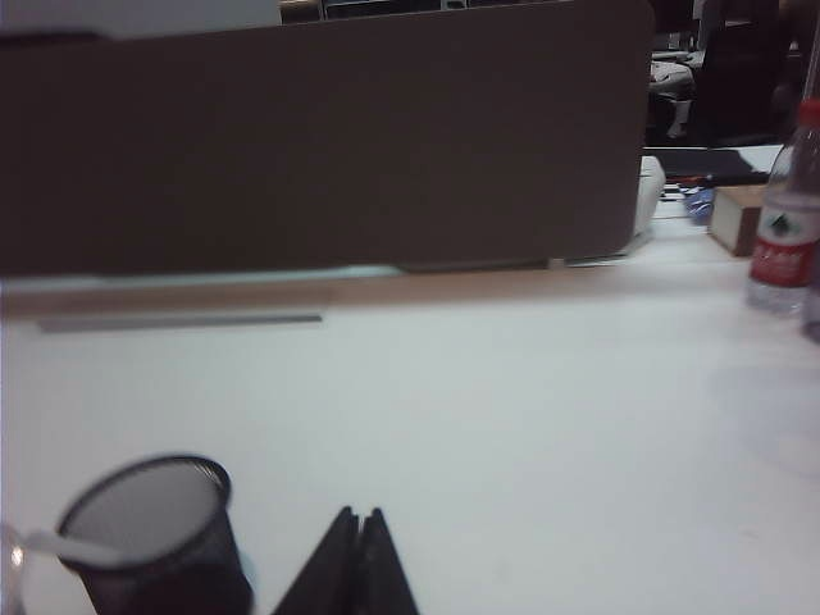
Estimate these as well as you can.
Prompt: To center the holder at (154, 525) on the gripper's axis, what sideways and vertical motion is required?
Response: Left: 14.6 cm; down: 20.3 cm

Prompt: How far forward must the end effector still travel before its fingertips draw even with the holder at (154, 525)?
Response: About 15.6 cm

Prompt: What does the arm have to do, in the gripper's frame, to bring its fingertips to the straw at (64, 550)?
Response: Left: 17.8 cm; down: 18.7 cm; forward: 12.8 cm

